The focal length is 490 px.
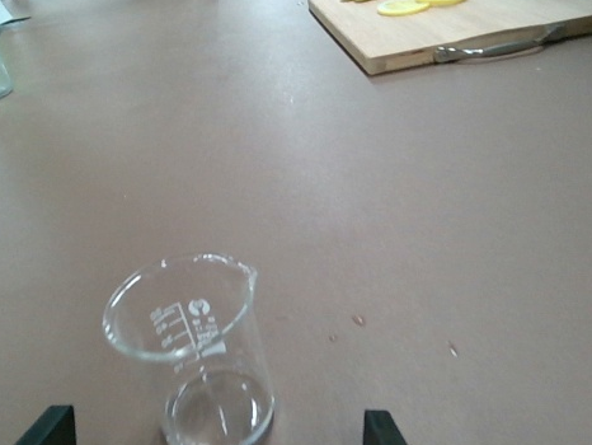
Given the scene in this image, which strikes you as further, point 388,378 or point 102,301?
point 102,301

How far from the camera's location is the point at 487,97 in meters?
0.390

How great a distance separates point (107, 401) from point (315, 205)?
159 millimetres

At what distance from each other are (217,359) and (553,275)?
152 millimetres

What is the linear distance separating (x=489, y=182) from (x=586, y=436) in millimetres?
160

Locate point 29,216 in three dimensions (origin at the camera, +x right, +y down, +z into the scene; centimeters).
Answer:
(-18.7, -0.4, 33.0)

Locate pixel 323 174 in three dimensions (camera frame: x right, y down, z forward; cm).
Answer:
(1.7, -3.1, 32.5)

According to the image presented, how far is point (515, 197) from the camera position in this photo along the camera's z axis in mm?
277

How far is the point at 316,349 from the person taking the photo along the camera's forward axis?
205mm

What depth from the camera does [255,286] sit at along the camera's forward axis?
0.241m

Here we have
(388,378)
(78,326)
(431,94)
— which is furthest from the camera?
(431,94)

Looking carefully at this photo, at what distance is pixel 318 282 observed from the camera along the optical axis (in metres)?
0.239

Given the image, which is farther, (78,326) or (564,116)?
(564,116)

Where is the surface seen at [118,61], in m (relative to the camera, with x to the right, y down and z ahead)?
(-0.238, -0.216, 0.648)

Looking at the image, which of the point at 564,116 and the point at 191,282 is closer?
the point at 191,282

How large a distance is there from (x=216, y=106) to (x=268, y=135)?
9.5cm

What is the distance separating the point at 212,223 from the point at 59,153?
0.691ft

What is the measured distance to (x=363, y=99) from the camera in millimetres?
420

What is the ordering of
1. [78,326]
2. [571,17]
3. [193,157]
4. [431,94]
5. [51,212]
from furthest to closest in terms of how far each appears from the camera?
[571,17] > [431,94] > [193,157] > [51,212] > [78,326]

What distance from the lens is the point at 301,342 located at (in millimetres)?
209

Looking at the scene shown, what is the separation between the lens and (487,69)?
43.7 cm

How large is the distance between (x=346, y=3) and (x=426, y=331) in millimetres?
546

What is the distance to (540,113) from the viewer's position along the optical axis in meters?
0.356
